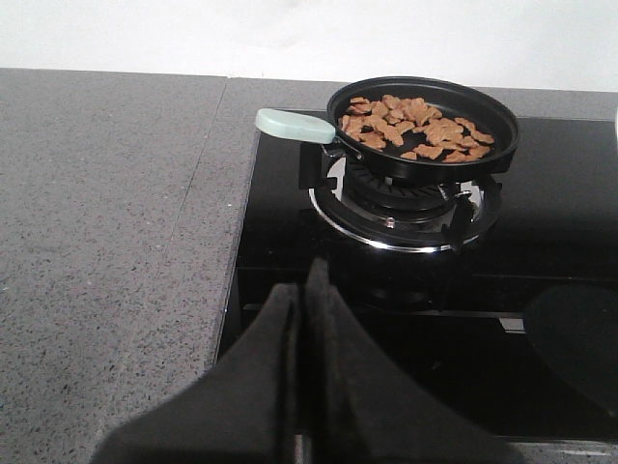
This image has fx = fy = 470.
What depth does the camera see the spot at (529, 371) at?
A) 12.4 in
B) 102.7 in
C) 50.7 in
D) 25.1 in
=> A)
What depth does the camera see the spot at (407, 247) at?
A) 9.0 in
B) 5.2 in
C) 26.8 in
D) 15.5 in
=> D)
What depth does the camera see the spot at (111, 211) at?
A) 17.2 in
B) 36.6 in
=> A)
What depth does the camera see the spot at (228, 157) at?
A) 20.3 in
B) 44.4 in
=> A)
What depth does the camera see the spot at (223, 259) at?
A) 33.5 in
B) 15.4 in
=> B)
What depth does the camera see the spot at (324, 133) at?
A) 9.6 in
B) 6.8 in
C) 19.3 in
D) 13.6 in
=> D)
